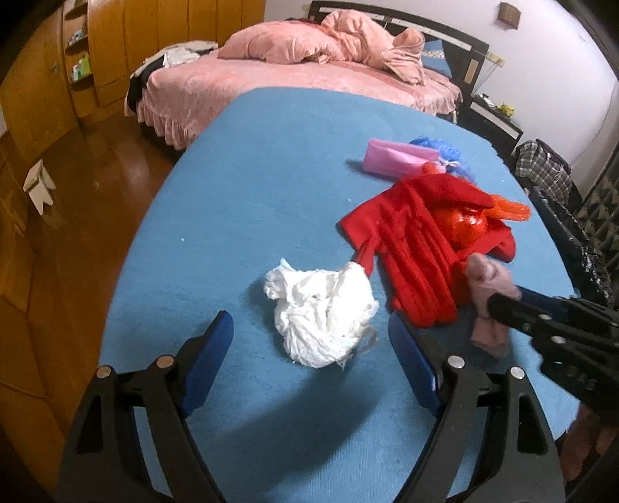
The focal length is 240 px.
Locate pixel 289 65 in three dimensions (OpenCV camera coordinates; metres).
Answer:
(-0.085, -0.753, 0.728)

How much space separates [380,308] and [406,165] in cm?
14.6

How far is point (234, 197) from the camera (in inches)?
7.89

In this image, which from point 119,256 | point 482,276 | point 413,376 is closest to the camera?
point 413,376

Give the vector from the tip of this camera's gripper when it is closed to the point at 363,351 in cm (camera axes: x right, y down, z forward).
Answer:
(3.2, 2.5, 0.4)

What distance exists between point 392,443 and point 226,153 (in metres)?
0.304

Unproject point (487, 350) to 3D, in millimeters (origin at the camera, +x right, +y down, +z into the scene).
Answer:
(128, 70, 127)

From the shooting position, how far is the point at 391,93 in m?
0.682

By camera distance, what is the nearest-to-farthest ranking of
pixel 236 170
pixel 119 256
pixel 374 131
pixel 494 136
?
pixel 236 170 < pixel 374 131 < pixel 119 256 < pixel 494 136

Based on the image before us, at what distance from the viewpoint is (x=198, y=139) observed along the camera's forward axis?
261 millimetres

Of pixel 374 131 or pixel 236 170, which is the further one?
pixel 374 131

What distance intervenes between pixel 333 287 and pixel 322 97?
411mm

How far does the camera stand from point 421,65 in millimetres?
837

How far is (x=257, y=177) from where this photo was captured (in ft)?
0.719

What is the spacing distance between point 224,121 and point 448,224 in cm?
32.1

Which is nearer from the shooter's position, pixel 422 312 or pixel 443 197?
pixel 422 312

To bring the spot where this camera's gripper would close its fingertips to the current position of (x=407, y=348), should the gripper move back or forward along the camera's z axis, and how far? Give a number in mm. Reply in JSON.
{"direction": "back", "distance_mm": 42}

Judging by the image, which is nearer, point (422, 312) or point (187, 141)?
point (422, 312)

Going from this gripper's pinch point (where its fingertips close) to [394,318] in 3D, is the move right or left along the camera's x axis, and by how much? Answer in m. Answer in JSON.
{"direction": "right", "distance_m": 0.042}

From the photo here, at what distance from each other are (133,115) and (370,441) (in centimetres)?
249.9

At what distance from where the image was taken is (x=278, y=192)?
0.209 metres

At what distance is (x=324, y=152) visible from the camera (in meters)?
0.257

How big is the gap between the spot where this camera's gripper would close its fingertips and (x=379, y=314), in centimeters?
5.1

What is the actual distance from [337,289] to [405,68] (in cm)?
120.6

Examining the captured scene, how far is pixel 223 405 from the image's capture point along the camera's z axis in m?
0.109

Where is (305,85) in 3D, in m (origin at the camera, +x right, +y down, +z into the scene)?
(-0.017, -0.470, 0.544)

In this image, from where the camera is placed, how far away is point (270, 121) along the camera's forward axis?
297 millimetres
